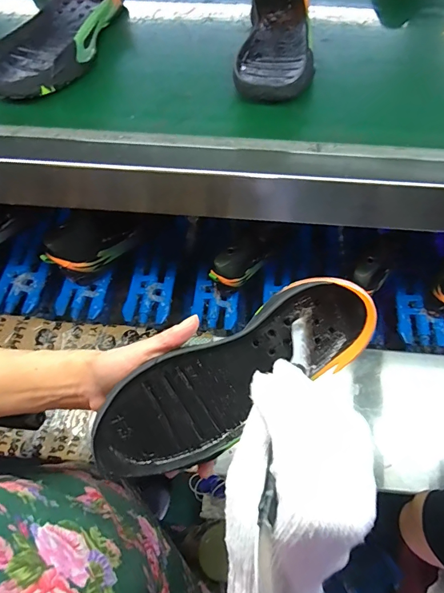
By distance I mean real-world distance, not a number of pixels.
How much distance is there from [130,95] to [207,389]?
1.227 ft

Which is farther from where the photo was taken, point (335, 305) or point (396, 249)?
point (396, 249)

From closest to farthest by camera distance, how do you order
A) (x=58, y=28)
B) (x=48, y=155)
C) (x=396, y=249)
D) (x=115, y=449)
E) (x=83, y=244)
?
(x=115, y=449)
(x=48, y=155)
(x=58, y=28)
(x=396, y=249)
(x=83, y=244)

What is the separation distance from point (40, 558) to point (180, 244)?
2.203ft

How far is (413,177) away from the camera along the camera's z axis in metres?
0.396

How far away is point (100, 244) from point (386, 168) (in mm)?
551

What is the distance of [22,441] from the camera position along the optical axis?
66.9 cm

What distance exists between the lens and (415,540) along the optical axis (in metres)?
0.597

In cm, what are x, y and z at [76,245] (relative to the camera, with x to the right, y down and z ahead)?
(-27.2, -9.7, 74.8)

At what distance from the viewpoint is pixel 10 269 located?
856 millimetres

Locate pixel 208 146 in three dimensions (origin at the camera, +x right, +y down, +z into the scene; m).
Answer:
(-0.014, -0.166, 0.427)

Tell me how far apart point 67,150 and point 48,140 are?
2.9cm

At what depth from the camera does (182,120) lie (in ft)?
1.506

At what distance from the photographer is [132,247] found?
0.822 metres

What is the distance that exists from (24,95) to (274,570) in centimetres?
52.7

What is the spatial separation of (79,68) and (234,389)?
43.4cm

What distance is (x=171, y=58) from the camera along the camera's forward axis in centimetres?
50.8

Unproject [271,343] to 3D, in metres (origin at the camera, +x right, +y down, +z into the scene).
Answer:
(0.042, 0.039, 0.323)

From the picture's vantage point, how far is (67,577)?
0.781ft

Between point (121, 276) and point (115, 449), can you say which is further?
point (121, 276)

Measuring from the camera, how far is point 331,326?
331 mm

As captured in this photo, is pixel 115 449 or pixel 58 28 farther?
pixel 58 28

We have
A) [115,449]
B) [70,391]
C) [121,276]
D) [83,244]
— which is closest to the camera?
[115,449]
